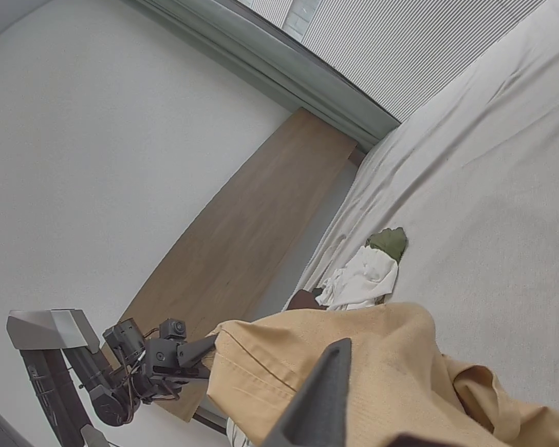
(1) How long would a straight line from the spot at pixel (x=345, y=228) to the spot at pixel (x=118, y=76) be? (in metres) Reply in plain English.
Solution: ~1.42 meters
(2) Kindly provide the distance between the spot at pixel (x=402, y=136) and the spot at pixel (x=171, y=137). (in metres) Reply in plain English.
Solution: Straight line: 1.06 meters.
(3) Give an estimate of the distance between the spot at pixel (x=317, y=102) and the spot at pixel (x=382, y=102). (in metres) Reply in plain English.
Solution: Around 0.34 meters.
(4) Which is nearer to the camera, would you say: the spot at pixel (x=345, y=228) or the spot at pixel (x=317, y=102)? Reply in plain English.
Solution: Looks like the spot at pixel (x=345, y=228).
(5) Compared with the spot at pixel (x=540, y=221), is the spot at pixel (x=118, y=76) farther from the camera? Yes or no?
Solution: yes
